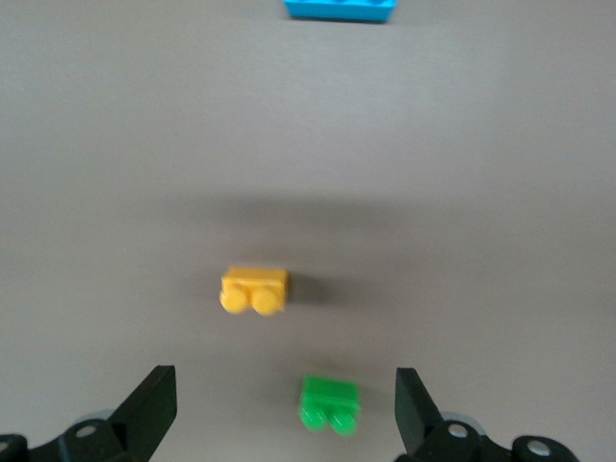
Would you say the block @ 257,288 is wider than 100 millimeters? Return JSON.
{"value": false}

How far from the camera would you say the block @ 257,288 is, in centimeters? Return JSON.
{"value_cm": 37.7}

